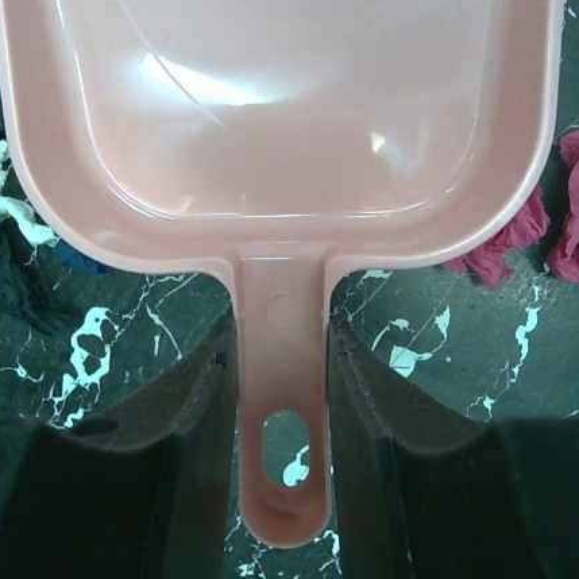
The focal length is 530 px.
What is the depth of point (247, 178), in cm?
15.4
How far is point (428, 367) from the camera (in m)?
0.258
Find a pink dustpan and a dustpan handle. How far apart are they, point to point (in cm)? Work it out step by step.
Pink dustpan: at (269, 112), depth ≈ 14.9 cm
Dustpan handle: at (281, 298), depth ≈ 13.5 cm
Gap across the image ≈ 5.2 cm
Depth gap = 14.9 - 13.5 = 1.4 cm
Straight-line distance = √(gap across the image² + depth gap²) = √(5.2² + 1.4²) = 5.4 cm
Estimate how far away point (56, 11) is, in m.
0.145
